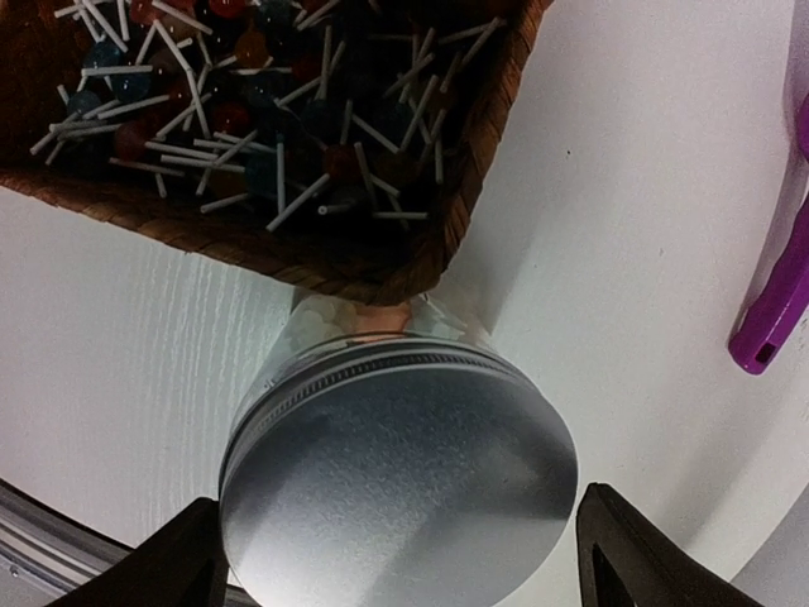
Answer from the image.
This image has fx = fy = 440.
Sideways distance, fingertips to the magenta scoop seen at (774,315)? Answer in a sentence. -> The side offset from the fingertips to the magenta scoop seen at (774,315) works out to 0.196 m to the right.
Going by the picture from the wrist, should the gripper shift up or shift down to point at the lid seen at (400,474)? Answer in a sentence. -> In the camera picture, the jaws need to travel toward the lid seen at (400,474) by going up.
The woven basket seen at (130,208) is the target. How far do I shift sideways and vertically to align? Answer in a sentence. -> To face the woven basket seen at (130,208) head-on, the hand should translate 0.069 m to the left and 0.067 m up.
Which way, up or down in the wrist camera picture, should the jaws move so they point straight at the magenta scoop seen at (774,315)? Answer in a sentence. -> To point right at the magenta scoop seen at (774,315), the image-frame shift for the gripper is up.
